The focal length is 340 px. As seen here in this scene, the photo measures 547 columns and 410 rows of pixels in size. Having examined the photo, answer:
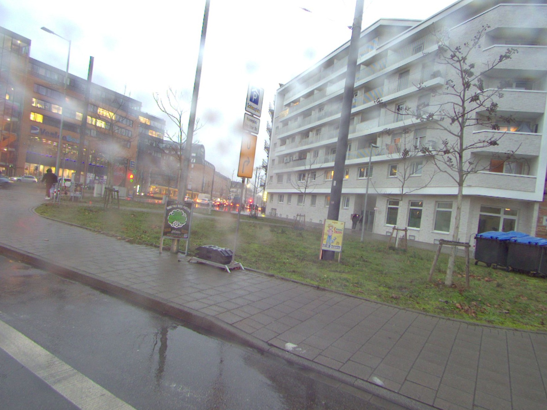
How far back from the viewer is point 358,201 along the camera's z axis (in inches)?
1444

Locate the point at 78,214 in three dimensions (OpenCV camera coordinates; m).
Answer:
(-8.50, 0.41, 14.86)

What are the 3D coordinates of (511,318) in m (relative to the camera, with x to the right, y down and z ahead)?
(4.30, 1.97, 5.99)

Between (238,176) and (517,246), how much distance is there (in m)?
12.0

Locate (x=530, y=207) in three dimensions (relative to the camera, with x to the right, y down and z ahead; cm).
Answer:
(1797, 20, 2335)

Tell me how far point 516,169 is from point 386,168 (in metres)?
10.4

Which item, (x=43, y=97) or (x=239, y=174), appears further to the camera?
(x=43, y=97)

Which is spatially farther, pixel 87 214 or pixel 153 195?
pixel 153 195

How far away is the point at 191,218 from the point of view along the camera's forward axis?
8.31 m

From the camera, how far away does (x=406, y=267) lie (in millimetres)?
10604

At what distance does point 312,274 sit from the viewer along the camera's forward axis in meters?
7.81

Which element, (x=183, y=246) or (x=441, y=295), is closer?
(x=441, y=295)

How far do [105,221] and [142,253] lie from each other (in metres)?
5.94

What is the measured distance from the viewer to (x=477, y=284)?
888 centimetres

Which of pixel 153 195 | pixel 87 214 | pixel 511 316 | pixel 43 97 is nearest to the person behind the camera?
pixel 511 316

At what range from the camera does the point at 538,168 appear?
2237 centimetres

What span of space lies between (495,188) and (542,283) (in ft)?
44.8

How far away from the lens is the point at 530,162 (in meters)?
23.7

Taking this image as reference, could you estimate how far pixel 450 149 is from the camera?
666 cm

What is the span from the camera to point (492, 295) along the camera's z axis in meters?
7.62

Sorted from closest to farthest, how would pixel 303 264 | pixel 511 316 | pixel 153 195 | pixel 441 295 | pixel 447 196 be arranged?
pixel 511 316 < pixel 441 295 < pixel 303 264 < pixel 447 196 < pixel 153 195

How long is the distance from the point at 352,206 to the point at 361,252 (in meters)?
24.0

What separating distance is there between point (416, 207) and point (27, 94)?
284ft
